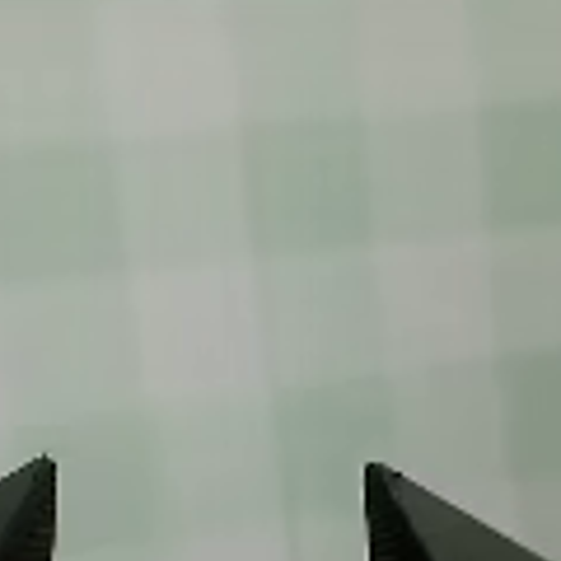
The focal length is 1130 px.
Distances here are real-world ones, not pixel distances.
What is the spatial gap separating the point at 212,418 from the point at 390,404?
0.058m

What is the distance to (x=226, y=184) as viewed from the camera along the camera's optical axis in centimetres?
34.0

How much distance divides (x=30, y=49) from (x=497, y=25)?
14.8cm

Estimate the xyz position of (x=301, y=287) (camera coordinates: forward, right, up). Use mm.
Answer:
(348, 6, -2)

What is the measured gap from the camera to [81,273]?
1.076 feet

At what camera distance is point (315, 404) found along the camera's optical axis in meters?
0.349

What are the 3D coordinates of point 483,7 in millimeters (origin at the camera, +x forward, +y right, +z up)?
(364, 64, 87)

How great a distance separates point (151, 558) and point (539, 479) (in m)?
0.131

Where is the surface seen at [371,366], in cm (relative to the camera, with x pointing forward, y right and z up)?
(35.5, 2.9, -2.7)

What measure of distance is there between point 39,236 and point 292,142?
0.269 ft

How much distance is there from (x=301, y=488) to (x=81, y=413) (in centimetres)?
7.3

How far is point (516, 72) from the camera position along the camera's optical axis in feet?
1.207

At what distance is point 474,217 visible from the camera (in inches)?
14.36

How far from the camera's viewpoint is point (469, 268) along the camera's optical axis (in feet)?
1.195

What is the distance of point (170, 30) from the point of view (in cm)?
33.4

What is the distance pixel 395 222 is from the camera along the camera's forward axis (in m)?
0.357

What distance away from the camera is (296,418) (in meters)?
0.347
